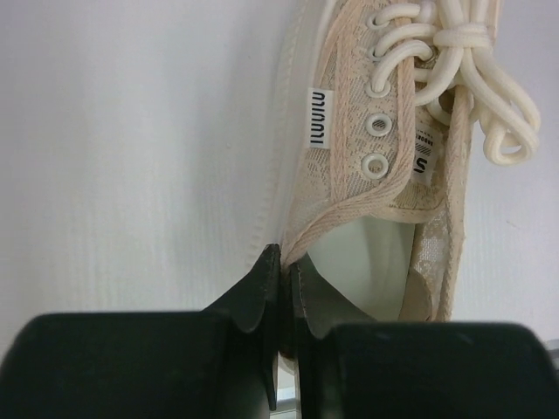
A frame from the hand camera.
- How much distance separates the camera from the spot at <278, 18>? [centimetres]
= 23.1
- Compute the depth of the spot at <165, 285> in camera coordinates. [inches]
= 8.7
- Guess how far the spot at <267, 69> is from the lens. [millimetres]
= 230
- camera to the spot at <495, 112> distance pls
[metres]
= 0.124
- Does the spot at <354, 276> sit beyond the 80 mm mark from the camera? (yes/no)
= yes
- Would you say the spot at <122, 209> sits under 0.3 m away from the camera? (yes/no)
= yes
